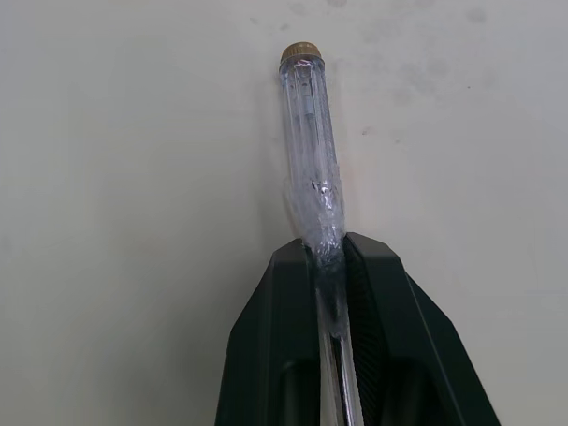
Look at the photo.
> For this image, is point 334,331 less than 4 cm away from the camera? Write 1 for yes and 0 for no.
0
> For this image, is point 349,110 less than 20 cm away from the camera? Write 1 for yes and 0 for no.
1
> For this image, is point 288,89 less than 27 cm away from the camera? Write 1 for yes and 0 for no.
1
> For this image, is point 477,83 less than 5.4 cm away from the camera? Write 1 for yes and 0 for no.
0
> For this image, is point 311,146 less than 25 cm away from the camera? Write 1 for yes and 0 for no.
1
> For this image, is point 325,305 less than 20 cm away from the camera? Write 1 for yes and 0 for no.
1
